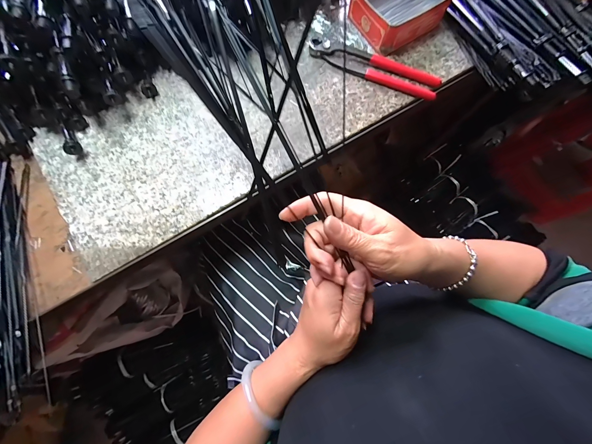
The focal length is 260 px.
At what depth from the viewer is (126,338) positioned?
692 millimetres

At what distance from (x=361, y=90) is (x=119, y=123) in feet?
1.159

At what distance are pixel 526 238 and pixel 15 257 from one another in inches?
52.71

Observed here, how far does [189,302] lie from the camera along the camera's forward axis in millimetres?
891

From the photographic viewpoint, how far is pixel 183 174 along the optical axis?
356 mm

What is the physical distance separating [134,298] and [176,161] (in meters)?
0.558

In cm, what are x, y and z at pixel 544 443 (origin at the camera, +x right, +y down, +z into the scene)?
(15.1, 13.4, 15.5)

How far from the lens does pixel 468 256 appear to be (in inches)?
9.78

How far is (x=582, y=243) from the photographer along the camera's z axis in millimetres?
1244

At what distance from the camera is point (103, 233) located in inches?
13.40

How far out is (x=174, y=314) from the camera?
763 mm

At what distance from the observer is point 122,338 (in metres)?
0.689

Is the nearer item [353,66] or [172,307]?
[353,66]

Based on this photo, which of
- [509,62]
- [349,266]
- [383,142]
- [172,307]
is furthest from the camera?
[383,142]

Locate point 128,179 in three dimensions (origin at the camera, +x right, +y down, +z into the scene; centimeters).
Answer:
(-22.8, -5.8, 35.4)

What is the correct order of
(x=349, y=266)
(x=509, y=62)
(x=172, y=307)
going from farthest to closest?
(x=172, y=307) → (x=509, y=62) → (x=349, y=266)

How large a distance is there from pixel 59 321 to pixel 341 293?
649mm

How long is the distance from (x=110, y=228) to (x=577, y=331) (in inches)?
19.19

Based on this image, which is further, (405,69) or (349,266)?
(405,69)

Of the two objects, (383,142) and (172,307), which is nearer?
(172,307)

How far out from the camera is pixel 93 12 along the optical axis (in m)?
0.305

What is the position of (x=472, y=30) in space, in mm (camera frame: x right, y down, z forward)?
(252, -272, 364)

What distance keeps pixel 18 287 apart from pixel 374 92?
21.63 inches
